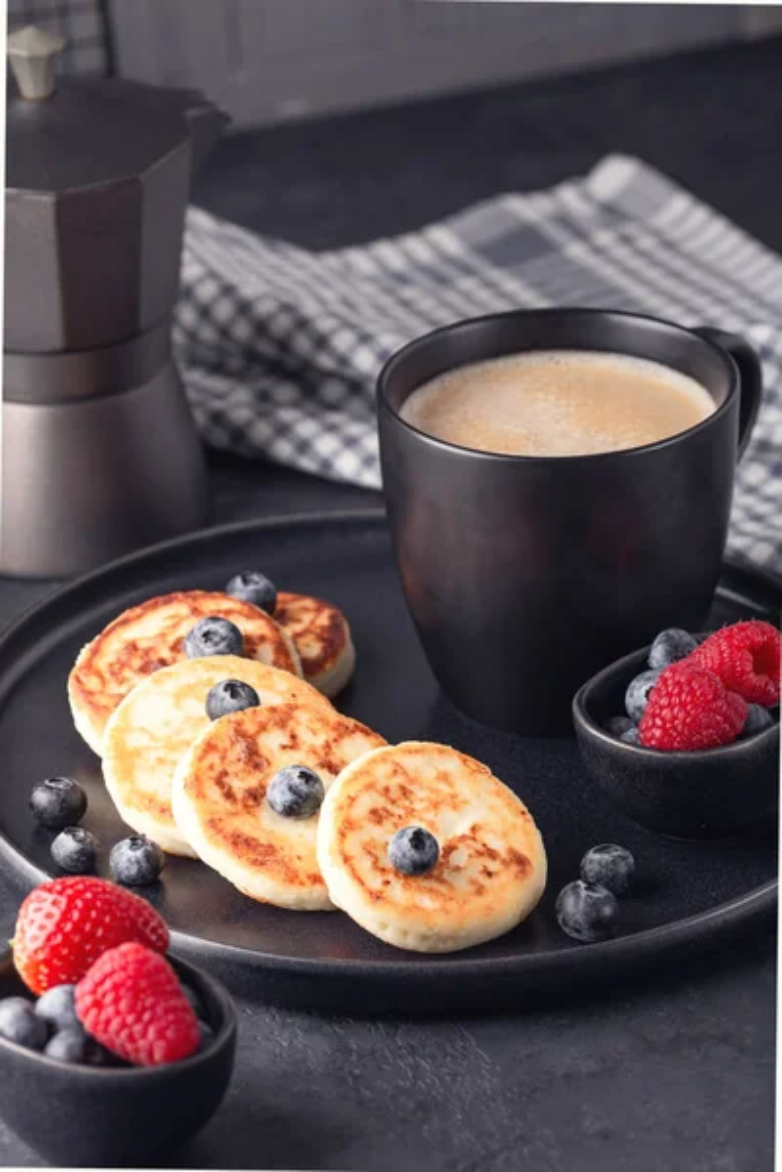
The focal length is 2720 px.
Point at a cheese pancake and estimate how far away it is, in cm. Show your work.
Location: (462, 833)
Edges: (327, 795), (536, 903)
Apparent span = √((536 - 327)² + (903 - 795)²) = 235 px
Real span ≈ 5.5 cm
Distance = focal length × real span / apparent span = 2720 × 5.5 / 235 = 63.7 cm
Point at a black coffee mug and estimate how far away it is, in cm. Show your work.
Location: (558, 520)
Edges: (448, 696), (683, 329)
Apparent span = √((683 - 448)² + (696 - 329)²) = 436 px
Real span ≈ 11.1 cm
Distance = focal length × real span / apparent span = 2720 × 11.1 / 436 = 69.2 cm
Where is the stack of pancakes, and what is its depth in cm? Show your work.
Location: (307, 731)
Edges: (85, 649), (526, 915)
Apparent span = √((526 - 85)² + (915 - 649)²) = 515 px
Real span ≈ 12.3 cm
Distance = focal length × real span / apparent span = 2720 × 12.3 / 515 = 65.0 cm
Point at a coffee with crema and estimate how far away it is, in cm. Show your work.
Location: (560, 405)
Edges: (399, 413), (712, 401)
Apparent span = √((712 - 399)² + (413 - 401)²) = 313 px
Real span ≈ 8.3 cm
Distance = focal length × real span / apparent span = 2720 × 8.3 / 313 = 72.1 cm
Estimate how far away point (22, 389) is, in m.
0.79
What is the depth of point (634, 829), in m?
0.67
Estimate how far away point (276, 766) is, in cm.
65.4
